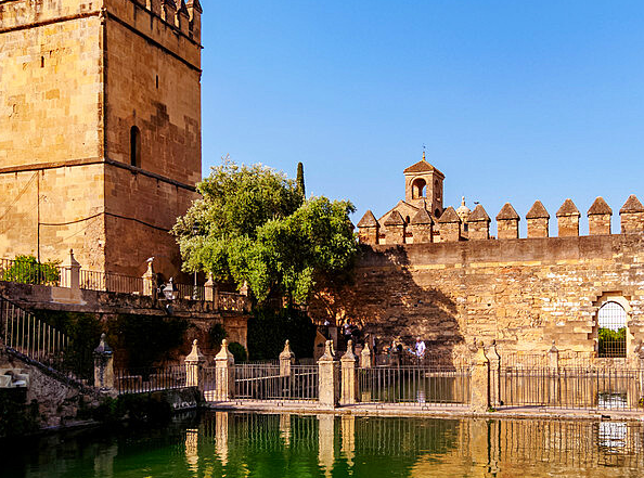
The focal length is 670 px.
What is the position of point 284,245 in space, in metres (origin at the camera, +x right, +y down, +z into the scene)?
(-1.22, 0.25, 23.20)

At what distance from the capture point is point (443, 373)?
22.8 m

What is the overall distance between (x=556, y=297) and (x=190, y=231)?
13.7m

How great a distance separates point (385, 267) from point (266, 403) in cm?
1228

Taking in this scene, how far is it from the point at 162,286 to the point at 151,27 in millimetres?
9457

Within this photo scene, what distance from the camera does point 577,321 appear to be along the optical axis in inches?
930

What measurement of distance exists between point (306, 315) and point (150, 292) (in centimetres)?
822

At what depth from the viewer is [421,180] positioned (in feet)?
137

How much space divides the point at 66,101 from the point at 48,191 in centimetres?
304

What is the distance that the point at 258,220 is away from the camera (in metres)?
23.7

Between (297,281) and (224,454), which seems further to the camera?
(297,281)

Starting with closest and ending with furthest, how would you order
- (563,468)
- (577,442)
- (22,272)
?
(563,468), (577,442), (22,272)

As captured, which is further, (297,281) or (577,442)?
(297,281)

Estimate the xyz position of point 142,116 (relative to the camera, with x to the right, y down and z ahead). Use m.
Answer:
(-6.28, -4.30, 25.22)

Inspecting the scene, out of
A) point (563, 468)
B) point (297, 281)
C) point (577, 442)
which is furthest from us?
point (297, 281)

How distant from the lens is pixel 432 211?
40.2 meters

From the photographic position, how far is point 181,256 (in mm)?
25779

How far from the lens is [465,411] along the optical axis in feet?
45.0

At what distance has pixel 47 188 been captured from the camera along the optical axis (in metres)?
23.8

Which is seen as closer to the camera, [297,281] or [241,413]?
[241,413]

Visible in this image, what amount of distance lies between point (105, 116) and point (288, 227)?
22.6 feet

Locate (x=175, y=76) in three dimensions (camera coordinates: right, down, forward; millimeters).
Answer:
(-5523, -6179, 27133)

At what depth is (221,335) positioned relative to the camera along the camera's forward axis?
22101mm
